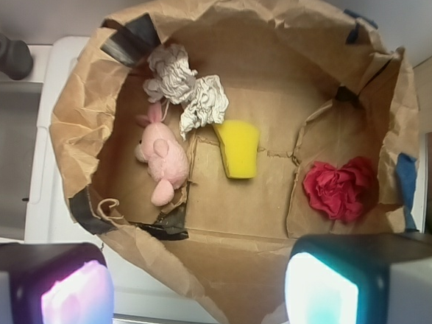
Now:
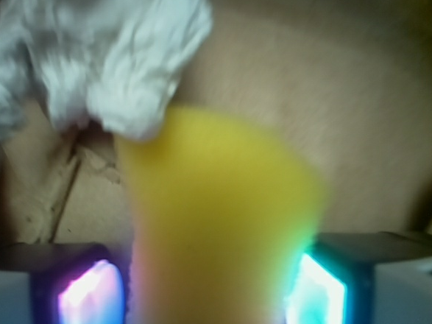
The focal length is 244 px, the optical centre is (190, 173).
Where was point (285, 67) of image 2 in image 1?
[249, 102]
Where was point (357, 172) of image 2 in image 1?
[275, 128]
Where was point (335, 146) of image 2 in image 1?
[267, 122]
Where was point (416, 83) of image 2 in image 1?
[292, 97]
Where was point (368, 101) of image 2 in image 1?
[276, 107]
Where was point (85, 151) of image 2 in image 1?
[198, 136]
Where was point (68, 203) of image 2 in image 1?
[197, 150]
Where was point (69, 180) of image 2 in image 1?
[196, 144]
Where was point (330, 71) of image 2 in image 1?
[262, 100]
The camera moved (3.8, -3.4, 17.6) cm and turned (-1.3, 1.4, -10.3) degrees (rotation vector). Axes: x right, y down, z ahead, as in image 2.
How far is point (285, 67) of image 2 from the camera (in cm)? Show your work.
In image 1: (249, 102)
Lens distortion: small
With the camera's turn undone = (249, 102) rotated by (1.3, -1.4, 10.3) degrees = (255, 108)
Disparity in y = 108 - 67 = 41 px
Pixels from centre = 108 - 173 = -65 px
Depth = (focal length · move down - pixels from centre · move ahead) / disparity = (244 · (-3.4) - (-65) · 17.6) / 41 = (-829.6 - (-1144)) / 41 = 314.4 / 41 = 7.7 cm
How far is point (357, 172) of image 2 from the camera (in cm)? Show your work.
In image 1: (275, 128)
Lens distortion: too large to triangulate
Depth by eye ≈ 6.9 cm
